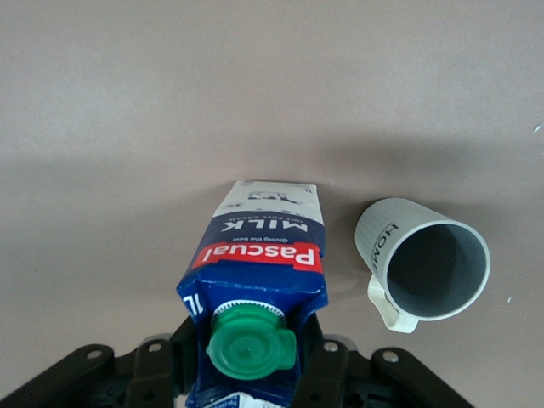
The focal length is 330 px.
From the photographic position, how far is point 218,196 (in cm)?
32.7

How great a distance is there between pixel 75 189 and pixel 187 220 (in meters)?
0.11

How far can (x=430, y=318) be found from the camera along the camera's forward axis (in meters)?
0.26

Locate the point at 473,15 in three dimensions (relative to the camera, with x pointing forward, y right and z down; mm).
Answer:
(294, 179, -173)

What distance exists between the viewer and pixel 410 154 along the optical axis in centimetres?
32.1

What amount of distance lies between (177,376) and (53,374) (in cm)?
3.8

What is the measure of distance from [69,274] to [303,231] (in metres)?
0.29

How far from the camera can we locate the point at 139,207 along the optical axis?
328 millimetres

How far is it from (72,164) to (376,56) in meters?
0.30

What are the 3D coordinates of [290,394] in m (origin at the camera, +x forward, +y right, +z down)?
(0.135, 0.006, 0.077)

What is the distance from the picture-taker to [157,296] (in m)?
0.35

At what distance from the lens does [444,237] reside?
298 mm

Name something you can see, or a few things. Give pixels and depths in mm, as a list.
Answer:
- green cap (252, 342): 127 mm
- milk (255, 289): 131 mm

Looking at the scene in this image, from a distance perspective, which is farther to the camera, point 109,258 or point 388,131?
point 109,258

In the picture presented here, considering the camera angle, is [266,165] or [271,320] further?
[266,165]

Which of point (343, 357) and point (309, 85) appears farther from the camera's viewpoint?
point (309, 85)

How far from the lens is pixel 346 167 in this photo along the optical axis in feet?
1.06

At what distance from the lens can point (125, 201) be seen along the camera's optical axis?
0.33m
